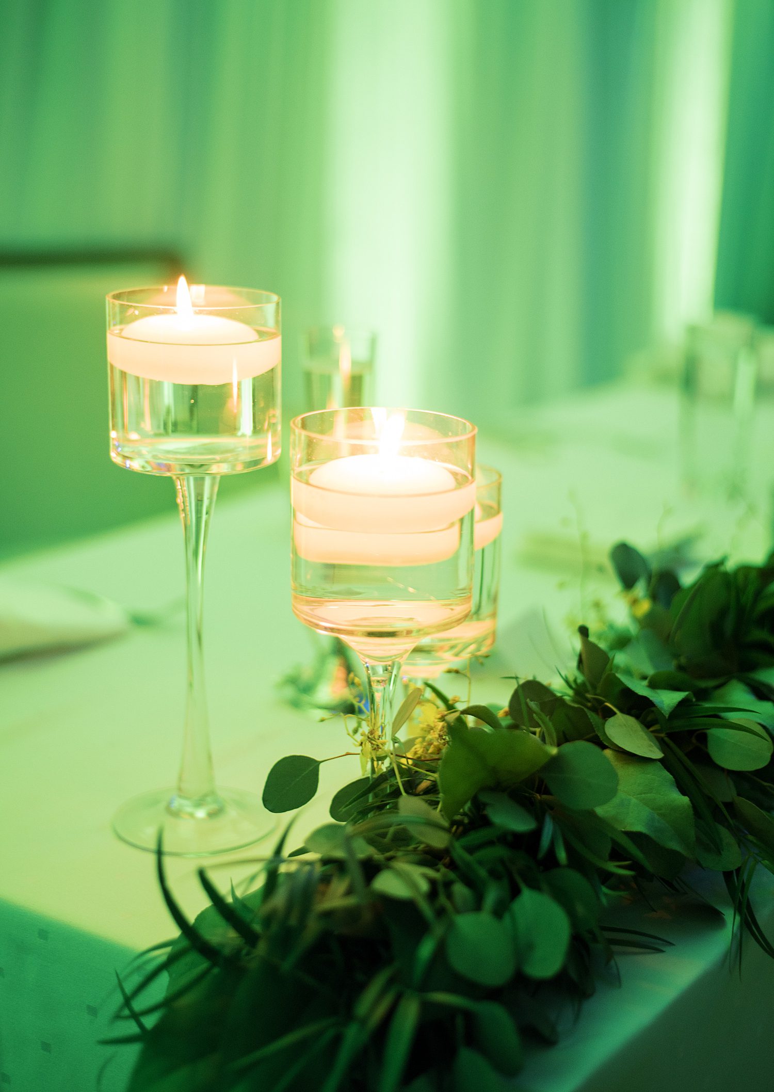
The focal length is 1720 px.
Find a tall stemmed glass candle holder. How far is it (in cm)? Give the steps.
Pixel: (194, 439)
Edge pixels: (194, 286), (194, 854)
Apparent size = 854 − 286 = 568 px
True size ≈ 29.2 cm
Depth = focal length × true size / apparent size = 1720 × 29.2 / 568 = 88.4 cm
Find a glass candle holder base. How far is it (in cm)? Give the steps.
Pixel: (193, 823)
Edge pixels: (112, 823), (274, 821)
Apparent size = √((274 − 112)² + (823 − 821)²) = 162 px
True size ≈ 8.9 cm
Depth = focal length × true size / apparent size = 1720 × 8.9 / 162 = 94.5 cm
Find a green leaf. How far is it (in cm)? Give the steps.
Pixel: (485, 763)
Edge pixels: (438, 781), (573, 745)
Apparent size = √((573 − 438)² + (781 − 745)²) = 140 px
True size ≈ 6.1 cm
Depth = focal length × true size / apparent size = 1720 × 6.1 / 140 = 74.9 cm
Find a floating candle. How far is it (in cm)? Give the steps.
Pixel: (383, 491)
Edge pixels: (291, 491), (475, 491)
Apparent size = 475 − 291 = 184 px
True size ≈ 8.5 cm
Depth = focal length × true size / apparent size = 1720 × 8.5 / 184 = 79.5 cm
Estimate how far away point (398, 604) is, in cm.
79.4
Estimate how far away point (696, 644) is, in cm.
96.2
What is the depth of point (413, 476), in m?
0.796
